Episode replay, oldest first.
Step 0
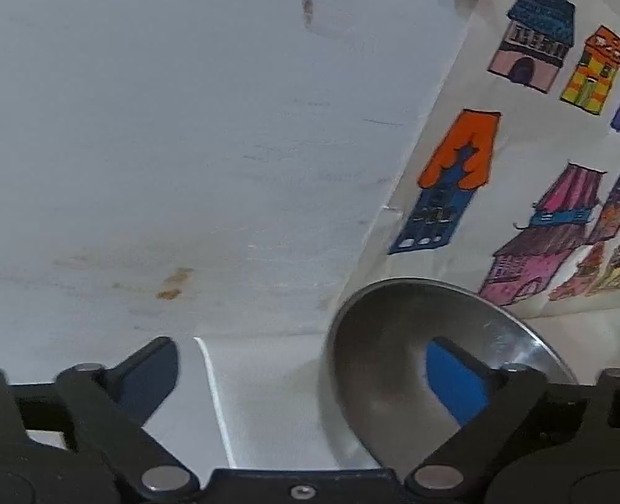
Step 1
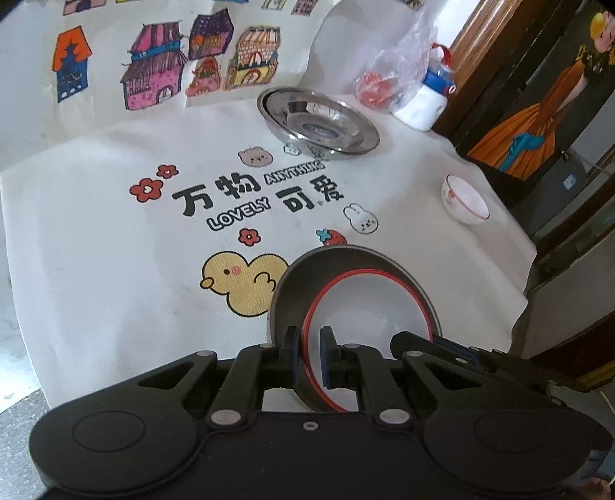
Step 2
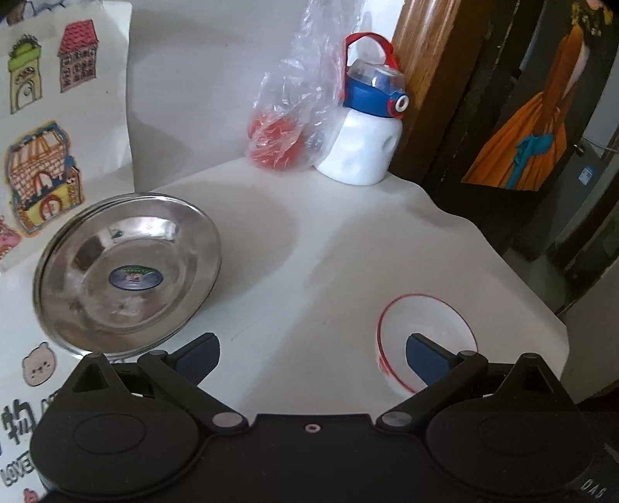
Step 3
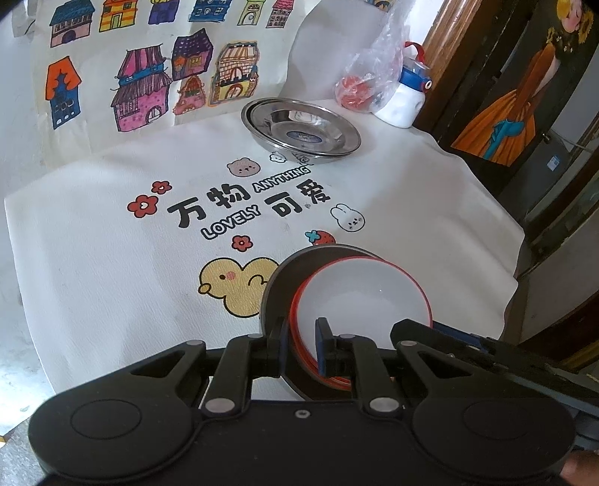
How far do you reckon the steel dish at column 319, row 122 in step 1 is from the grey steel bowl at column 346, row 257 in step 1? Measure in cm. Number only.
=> 26.5
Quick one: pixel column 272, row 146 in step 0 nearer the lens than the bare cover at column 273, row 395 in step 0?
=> yes
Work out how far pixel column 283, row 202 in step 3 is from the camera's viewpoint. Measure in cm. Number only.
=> 29.1
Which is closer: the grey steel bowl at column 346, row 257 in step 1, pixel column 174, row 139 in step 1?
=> grey steel bowl at column 346, row 257 in step 1
